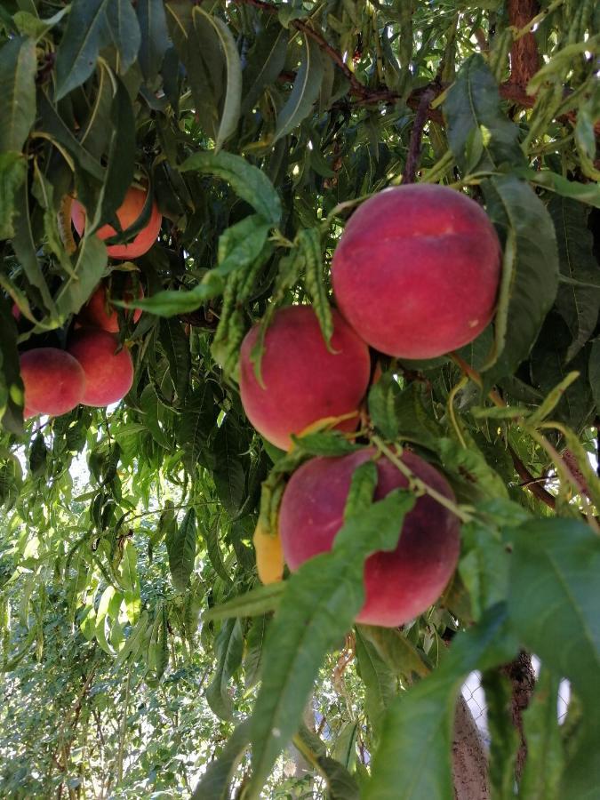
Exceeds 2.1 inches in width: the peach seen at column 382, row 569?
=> yep
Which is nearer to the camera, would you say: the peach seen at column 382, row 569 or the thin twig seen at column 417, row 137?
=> the peach
